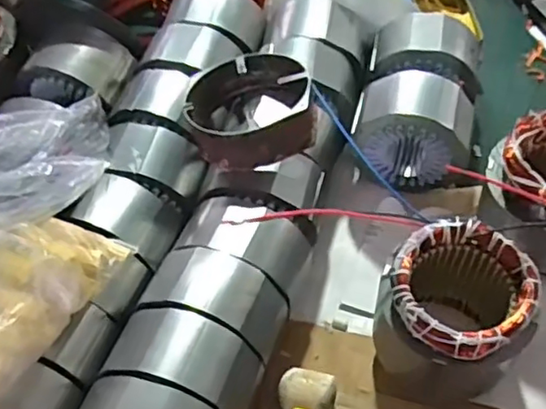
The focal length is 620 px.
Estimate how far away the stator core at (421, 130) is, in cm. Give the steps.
Endpoints: (353, 131), (473, 131)
True size ~ 15.6 cm
Size in the image = 473 - 353 = 120 px
Depth = focal length * true size / size in the image = 620 * 15.6 / 120 = 80.6 cm
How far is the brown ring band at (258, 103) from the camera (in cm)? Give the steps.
Endpoints: (182, 112), (316, 113)
True size ~ 16.0 cm
Size in the image = sqrt((316 - 182)**2 + (113 - 112)**2) = 134 px
Depth = focal length * true size / size in the image = 620 * 16.0 / 134 = 74.0 cm
